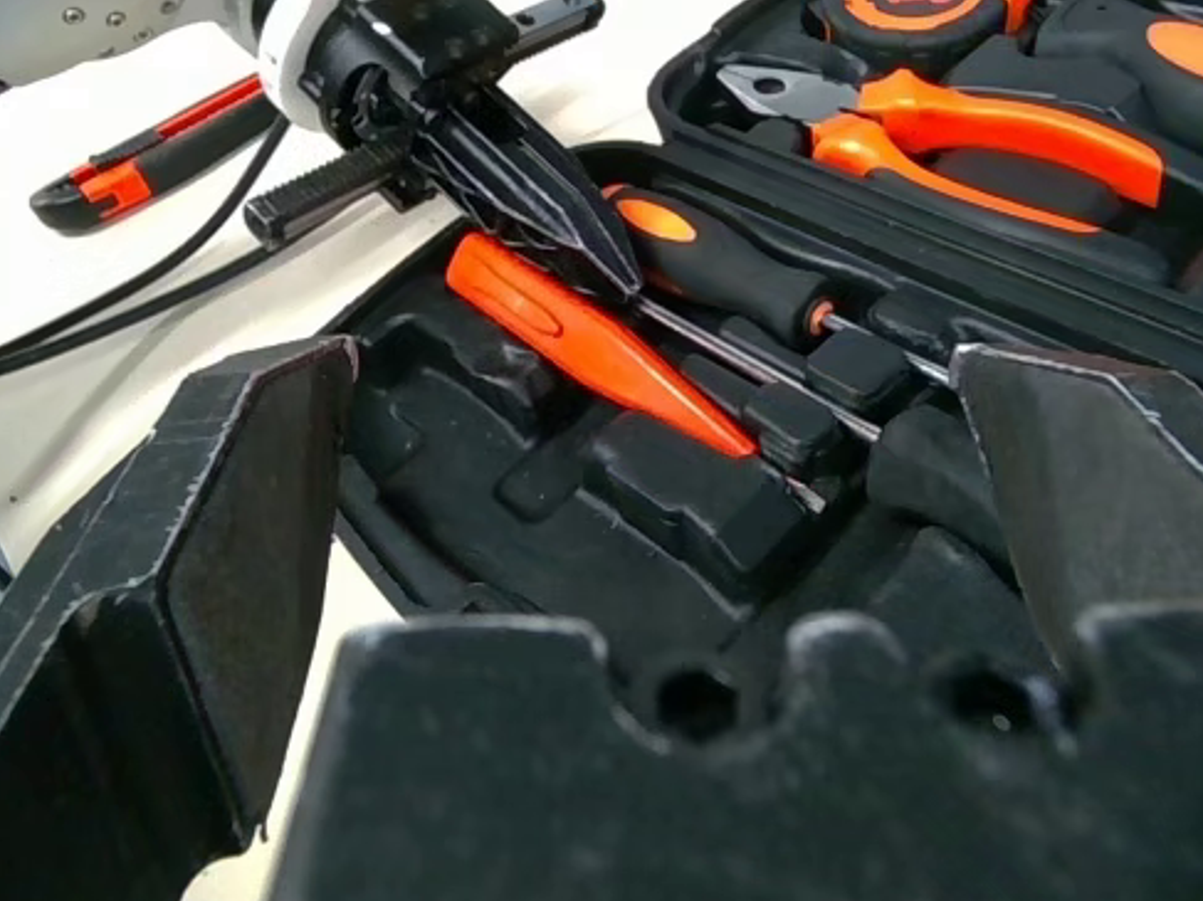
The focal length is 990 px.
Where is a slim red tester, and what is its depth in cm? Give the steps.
Pixel: (603, 361)
Edges: (581, 387), (621, 325)
Span in pixels = √((621 − 581)² + (387 − 325)²) = 74 px
True span ≈ 1.9 cm
Depth = focal length × true span ÷ span in pixels = 990 × 1.9 ÷ 74 = 25.4 cm
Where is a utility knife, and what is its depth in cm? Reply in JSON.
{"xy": [132, 178], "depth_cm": 39.9}
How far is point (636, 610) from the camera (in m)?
0.206
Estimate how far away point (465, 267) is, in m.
0.267
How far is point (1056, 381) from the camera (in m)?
0.083
